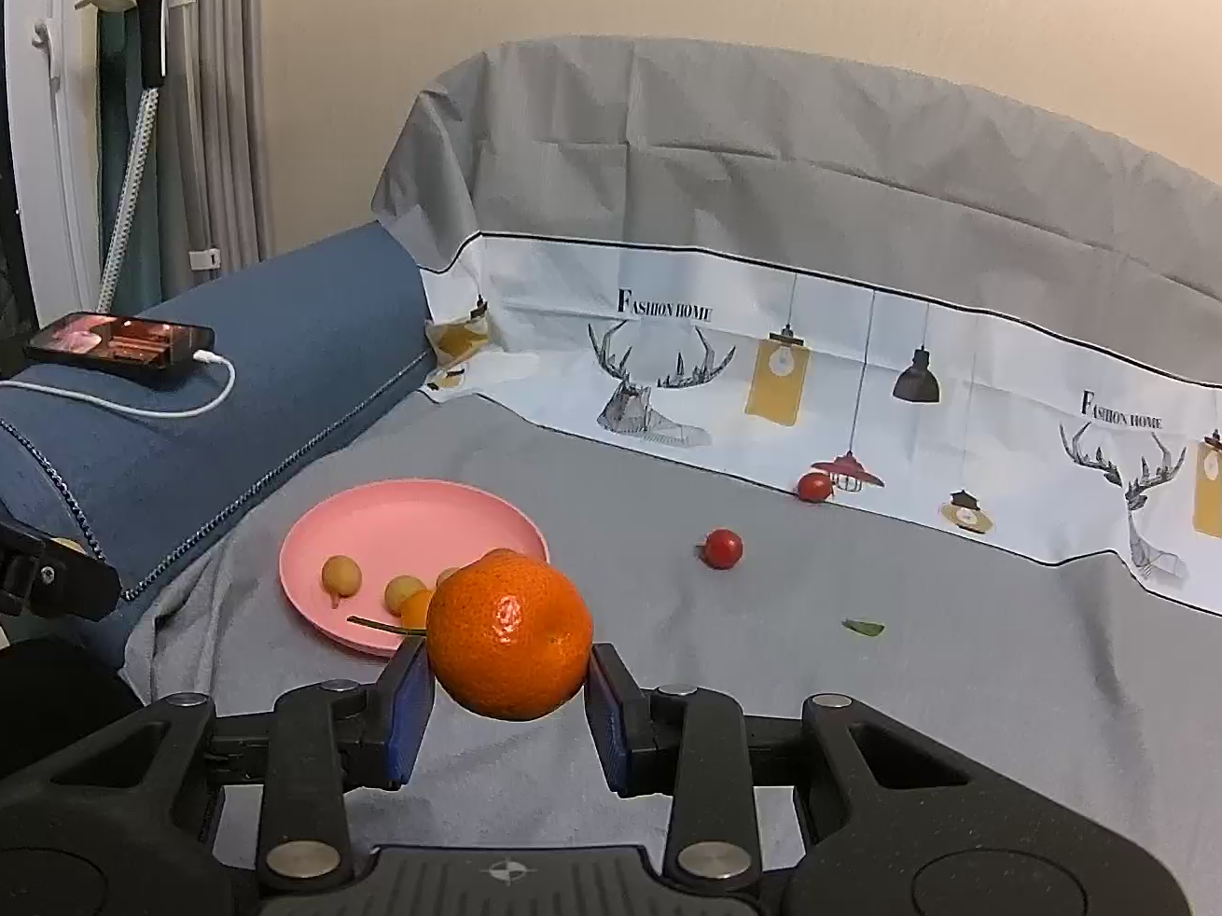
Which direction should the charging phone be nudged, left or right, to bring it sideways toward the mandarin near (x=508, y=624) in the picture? Right
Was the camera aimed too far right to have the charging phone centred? Yes
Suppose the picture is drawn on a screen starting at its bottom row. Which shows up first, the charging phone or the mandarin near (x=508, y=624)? The mandarin
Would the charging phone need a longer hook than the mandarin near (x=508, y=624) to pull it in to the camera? Yes
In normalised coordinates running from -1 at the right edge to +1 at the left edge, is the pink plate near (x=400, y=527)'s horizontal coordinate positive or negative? Positive
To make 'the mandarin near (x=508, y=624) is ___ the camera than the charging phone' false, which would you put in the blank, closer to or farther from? Farther from
